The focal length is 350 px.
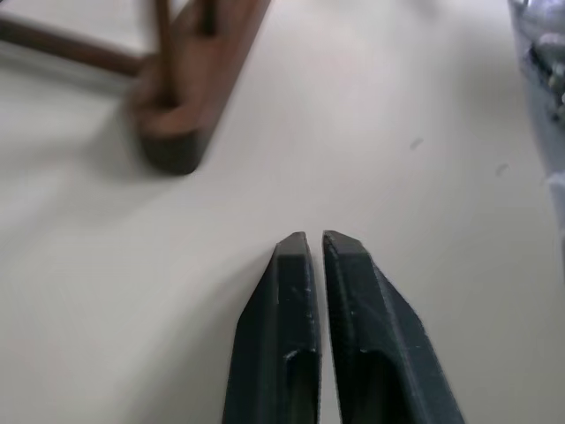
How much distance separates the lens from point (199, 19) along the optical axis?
0.378 ft

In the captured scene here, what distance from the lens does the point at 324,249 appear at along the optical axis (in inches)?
3.58

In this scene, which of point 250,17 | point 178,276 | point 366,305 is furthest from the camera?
point 250,17

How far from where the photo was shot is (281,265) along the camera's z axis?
0.248ft

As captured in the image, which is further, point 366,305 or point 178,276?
point 178,276

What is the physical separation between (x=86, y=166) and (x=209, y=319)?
5.9 cm

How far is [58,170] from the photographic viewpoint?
10.0cm

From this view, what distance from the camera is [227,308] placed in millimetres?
92

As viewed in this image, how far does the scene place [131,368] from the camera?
0.08m

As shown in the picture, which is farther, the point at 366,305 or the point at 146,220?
the point at 146,220

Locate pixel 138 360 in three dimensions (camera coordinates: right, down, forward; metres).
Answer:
(-0.034, 0.035, 0.082)

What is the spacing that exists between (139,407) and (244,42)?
12.0cm

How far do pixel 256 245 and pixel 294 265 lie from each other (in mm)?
29

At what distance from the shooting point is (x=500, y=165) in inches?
5.84

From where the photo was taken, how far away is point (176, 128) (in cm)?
9.4

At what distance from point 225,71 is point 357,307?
0.282 ft

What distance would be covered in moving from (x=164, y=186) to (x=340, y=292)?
6.4 cm

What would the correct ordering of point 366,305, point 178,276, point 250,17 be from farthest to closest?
point 250,17
point 178,276
point 366,305

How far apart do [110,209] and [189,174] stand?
2.5 cm

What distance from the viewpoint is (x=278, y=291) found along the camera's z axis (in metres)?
0.07

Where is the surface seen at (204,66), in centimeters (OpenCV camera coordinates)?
(-2.4, -4.6, 10.8)

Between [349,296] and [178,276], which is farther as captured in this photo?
[178,276]

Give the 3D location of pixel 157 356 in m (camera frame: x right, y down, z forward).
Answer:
(-0.030, 0.034, 0.083)
